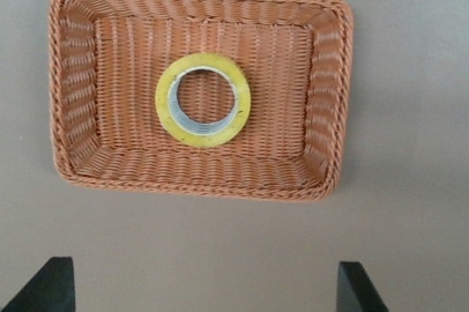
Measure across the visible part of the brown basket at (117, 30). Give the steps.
True span ≈ 34.4 cm
Opposite edges: (51, 80), (346, 98)
Apparent span = √((346 − 51)² + (98 − 80)²) = 296 px
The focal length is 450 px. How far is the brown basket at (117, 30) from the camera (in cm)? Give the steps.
Depth = focal length × true span / apparent span = 450 × 34.4 / 296 = 52.3 cm
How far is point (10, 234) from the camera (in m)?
0.623
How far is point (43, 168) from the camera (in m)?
0.605
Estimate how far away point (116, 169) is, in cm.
56.7
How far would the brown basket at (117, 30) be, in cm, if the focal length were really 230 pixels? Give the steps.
Depth = focal length × true span / apparent span = 230 × 34.4 / 296 = 26.7 cm
